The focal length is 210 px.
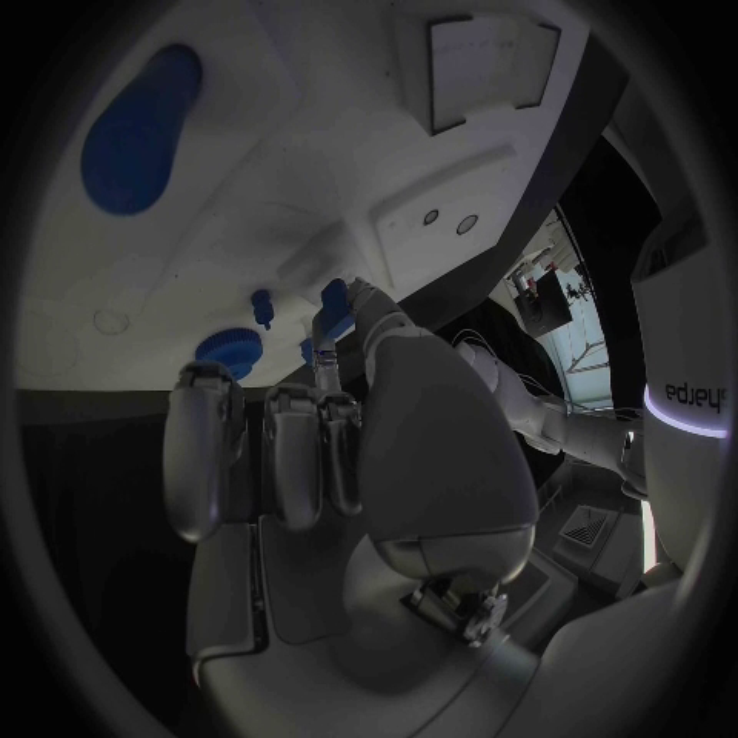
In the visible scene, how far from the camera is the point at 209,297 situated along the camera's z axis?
105 millimetres

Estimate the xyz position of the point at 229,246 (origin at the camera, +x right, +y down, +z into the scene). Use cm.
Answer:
(-7.1, -5.2, 8.6)

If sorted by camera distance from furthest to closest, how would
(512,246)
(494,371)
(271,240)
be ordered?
(494,371), (512,246), (271,240)

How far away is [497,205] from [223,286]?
0.231 m

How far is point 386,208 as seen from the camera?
113 millimetres

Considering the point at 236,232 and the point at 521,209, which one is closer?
the point at 236,232

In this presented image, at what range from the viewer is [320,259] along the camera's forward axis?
0.123 meters

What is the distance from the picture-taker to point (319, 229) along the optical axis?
0.110 meters

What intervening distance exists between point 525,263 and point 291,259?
1.823m

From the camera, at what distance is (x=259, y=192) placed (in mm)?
72

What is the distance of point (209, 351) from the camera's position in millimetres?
134

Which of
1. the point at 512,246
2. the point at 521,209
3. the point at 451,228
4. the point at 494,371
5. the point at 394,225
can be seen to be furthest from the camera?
the point at 494,371

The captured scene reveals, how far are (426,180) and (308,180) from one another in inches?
2.95

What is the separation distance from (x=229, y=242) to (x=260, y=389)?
0.272m

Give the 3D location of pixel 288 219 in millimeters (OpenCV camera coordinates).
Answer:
(-41, -64, 93)

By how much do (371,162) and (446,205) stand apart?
0.229ft

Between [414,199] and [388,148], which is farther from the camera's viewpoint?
[414,199]

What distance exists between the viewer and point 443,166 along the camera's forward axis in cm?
9.9

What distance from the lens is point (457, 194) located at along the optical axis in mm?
118

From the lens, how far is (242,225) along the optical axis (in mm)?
80

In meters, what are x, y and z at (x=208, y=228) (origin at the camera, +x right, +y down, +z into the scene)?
(-0.073, -0.053, 0.069)

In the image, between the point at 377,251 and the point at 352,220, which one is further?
the point at 377,251
